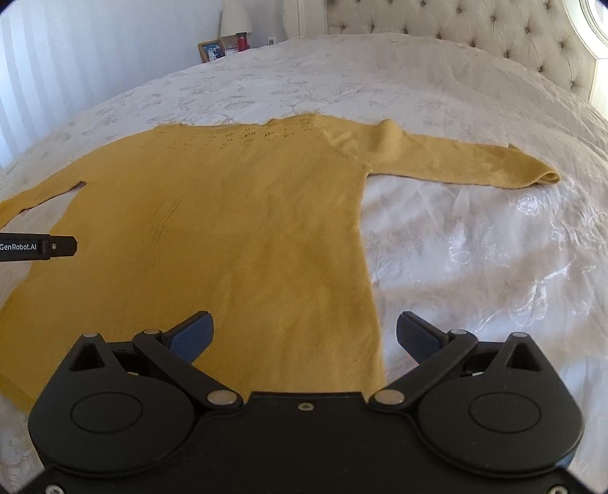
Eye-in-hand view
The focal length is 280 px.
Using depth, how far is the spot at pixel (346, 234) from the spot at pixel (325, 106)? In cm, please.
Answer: 36.5 cm
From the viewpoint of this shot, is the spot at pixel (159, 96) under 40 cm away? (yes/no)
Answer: No
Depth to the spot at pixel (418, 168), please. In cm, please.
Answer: 33.2 cm
